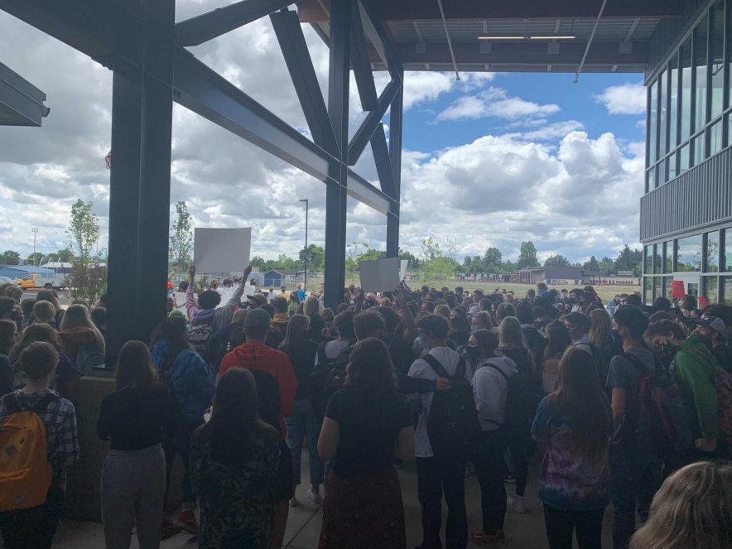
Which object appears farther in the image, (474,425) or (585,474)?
(474,425)

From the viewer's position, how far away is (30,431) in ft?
10.2

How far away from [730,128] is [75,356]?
13.9 m

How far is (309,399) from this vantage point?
524 centimetres

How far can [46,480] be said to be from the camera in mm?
3133

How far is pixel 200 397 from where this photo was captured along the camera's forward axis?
4.23 metres

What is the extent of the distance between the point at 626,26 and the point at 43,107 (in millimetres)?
16717

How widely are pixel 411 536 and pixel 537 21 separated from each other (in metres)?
15.4

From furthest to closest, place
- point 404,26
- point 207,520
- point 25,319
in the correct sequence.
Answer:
1. point 404,26
2. point 25,319
3. point 207,520

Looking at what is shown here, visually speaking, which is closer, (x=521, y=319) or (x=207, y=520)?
(x=207, y=520)

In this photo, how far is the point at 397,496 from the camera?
3003 millimetres

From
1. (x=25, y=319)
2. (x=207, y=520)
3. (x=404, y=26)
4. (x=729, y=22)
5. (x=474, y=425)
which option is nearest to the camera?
(x=207, y=520)

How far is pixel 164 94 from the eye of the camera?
5025 millimetres

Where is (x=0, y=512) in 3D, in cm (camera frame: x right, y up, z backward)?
(-222, -144, -305)

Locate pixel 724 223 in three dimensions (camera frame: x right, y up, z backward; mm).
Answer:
(8528, 1219, -11888)

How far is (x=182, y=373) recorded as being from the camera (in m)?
4.16

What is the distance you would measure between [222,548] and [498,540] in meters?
2.72

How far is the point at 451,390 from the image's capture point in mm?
3854

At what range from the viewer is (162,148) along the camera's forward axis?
4.97 metres

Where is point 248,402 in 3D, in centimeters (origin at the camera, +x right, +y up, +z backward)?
(-64, -70, -272)

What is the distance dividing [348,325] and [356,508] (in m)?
2.24

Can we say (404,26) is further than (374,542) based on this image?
Yes

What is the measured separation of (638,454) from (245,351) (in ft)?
10.1
